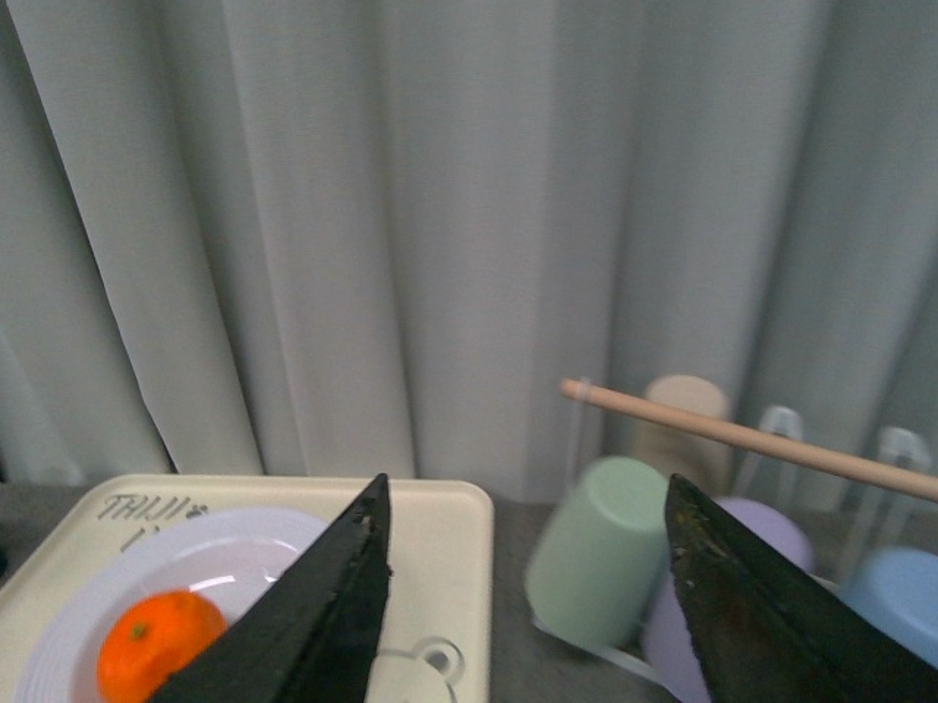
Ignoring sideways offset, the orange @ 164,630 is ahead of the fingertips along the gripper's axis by 149 millimeters.
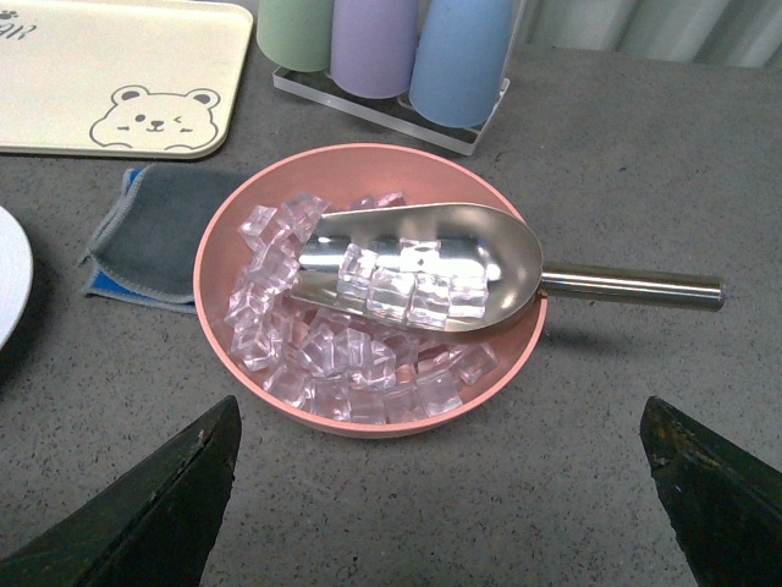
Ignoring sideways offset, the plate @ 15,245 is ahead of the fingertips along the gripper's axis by 231 millimeters.
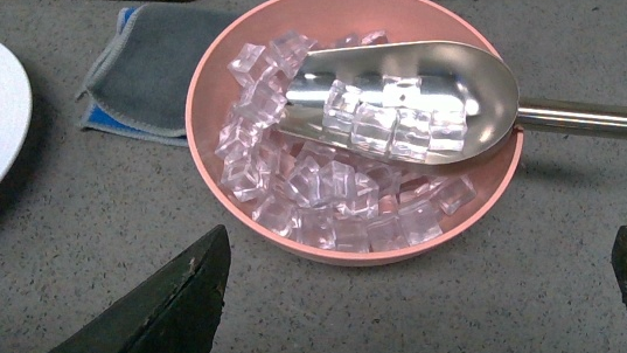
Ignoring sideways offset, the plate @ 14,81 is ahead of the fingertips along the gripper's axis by 232 millimeters.
